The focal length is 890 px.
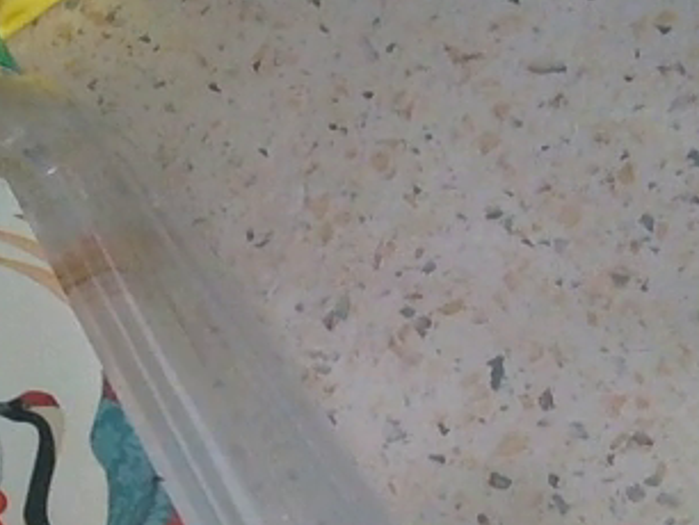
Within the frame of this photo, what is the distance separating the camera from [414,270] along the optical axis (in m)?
0.16

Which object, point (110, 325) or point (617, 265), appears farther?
point (617, 265)

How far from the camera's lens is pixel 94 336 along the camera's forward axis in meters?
0.10

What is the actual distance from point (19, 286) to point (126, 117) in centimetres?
7.8

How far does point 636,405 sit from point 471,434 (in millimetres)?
26

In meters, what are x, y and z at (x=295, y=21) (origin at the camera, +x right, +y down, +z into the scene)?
(-0.011, -0.045, 0.173)

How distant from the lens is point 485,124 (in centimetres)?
16.3

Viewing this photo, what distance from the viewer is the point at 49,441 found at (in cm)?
9.5

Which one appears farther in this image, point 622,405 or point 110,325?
point 622,405

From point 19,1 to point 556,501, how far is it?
0.13 m

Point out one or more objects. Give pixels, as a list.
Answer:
- clear plastic bottle (81, 450)

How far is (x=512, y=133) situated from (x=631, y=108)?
20 millimetres

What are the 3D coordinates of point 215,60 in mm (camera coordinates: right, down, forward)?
(-26, -39, 173)

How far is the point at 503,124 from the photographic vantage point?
0.16 m

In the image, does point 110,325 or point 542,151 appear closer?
point 110,325

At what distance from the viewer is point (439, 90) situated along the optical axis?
0.17 metres

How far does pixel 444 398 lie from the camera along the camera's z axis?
0.15m

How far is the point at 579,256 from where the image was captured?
0.506 feet
